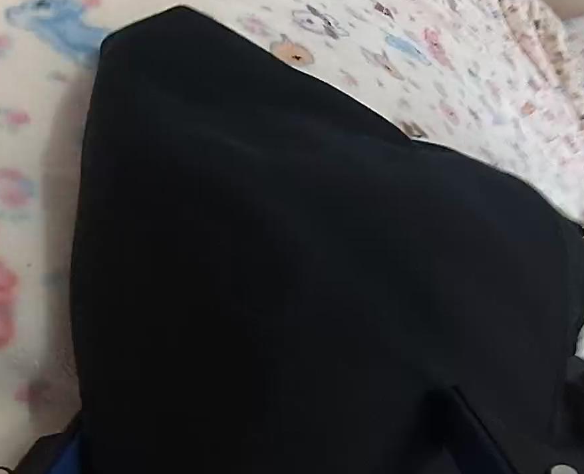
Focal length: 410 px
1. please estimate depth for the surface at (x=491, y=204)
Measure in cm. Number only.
17.3
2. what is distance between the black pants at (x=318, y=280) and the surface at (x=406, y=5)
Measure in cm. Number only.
35.2
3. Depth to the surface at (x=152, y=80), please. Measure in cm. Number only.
12.4
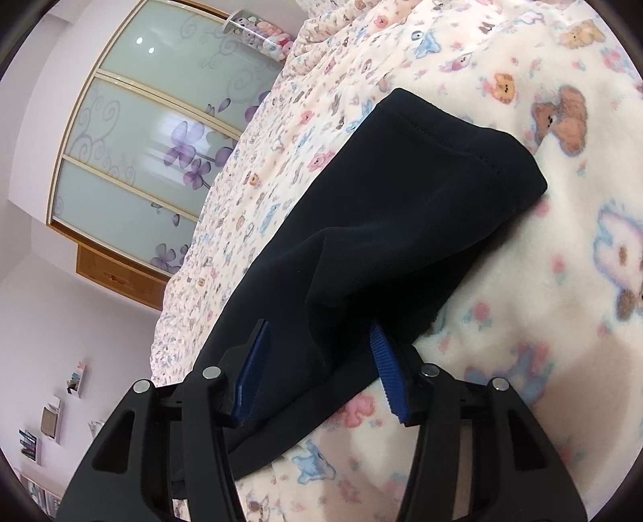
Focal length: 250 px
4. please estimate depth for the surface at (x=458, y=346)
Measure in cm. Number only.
7.7
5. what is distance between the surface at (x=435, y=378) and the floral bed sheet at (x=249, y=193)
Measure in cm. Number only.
44.5
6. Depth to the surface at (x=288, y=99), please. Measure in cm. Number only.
63.8
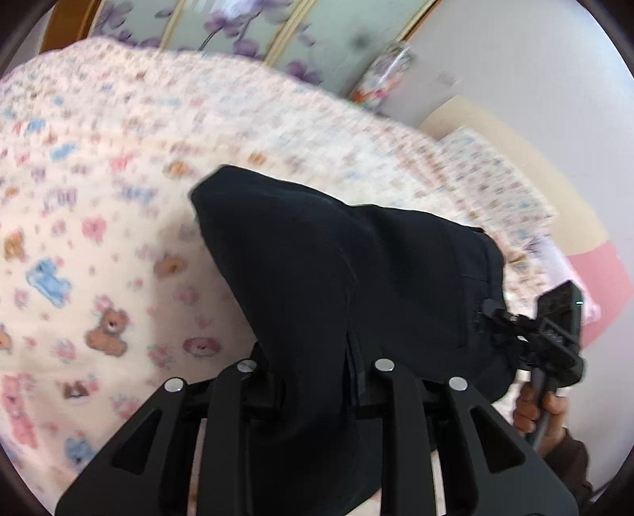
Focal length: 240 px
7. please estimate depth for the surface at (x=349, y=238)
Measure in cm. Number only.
15.9
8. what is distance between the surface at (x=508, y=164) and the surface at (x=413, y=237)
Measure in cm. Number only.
105.0
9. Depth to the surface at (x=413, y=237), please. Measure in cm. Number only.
19.0
